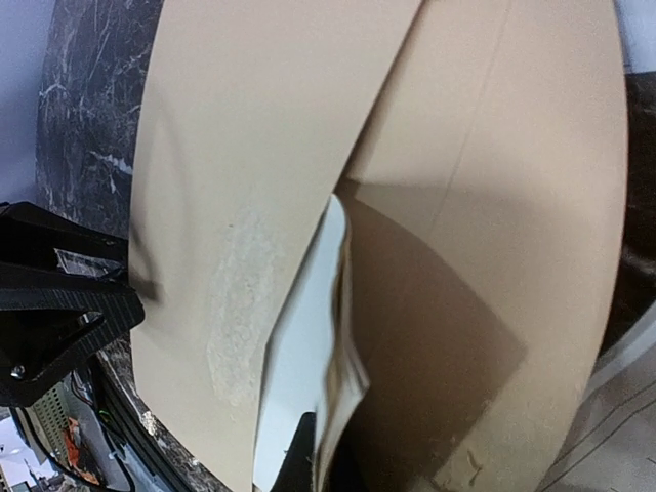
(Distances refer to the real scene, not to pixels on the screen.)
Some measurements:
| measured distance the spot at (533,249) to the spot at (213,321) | 4 inches |
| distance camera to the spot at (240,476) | 5 inches |
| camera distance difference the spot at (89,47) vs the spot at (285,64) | 4 inches |
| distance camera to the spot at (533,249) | 2 inches |
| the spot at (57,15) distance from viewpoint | 10 inches |
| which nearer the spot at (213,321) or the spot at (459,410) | The spot at (459,410) |
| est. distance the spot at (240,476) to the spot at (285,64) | 6 inches |
